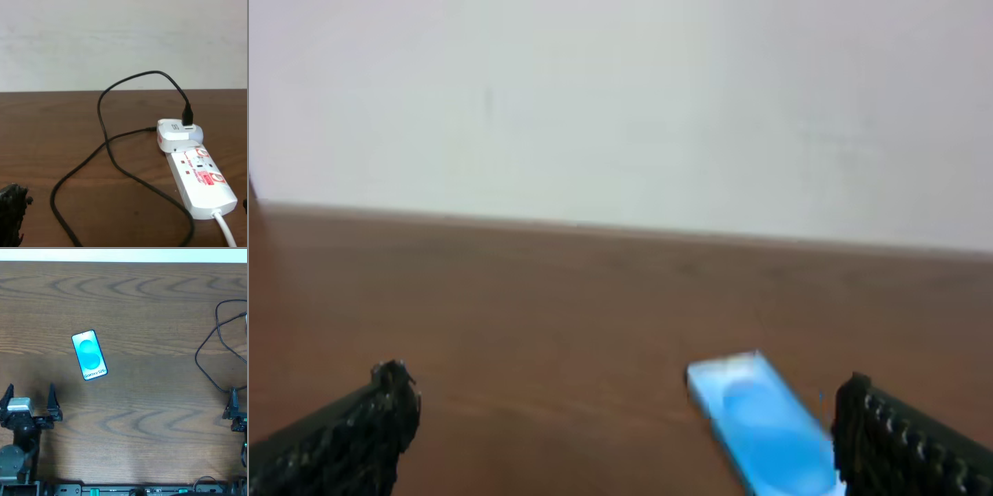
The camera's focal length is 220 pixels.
> How far would my fingertips travel in a straight line to get to the socket located at (201, 174)?
1: 9.5in 2: 13.4in
1
